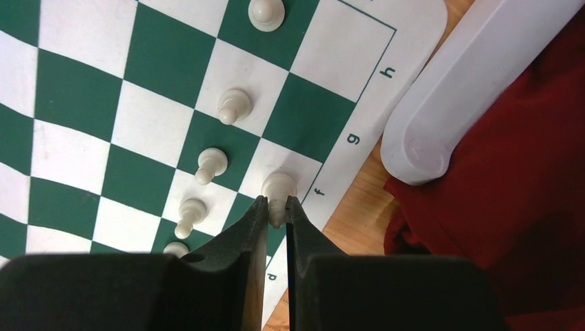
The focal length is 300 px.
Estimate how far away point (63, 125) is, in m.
0.16
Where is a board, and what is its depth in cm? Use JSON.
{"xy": [121, 68], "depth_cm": 14.3}
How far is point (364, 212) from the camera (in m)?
0.18
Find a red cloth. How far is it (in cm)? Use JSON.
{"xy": [496, 215], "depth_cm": 11.7}
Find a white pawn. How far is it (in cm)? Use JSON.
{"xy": [212, 160], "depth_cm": 15.7}
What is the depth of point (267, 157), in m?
0.16
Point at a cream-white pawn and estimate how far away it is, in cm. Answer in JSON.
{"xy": [267, 14], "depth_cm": 12.8}
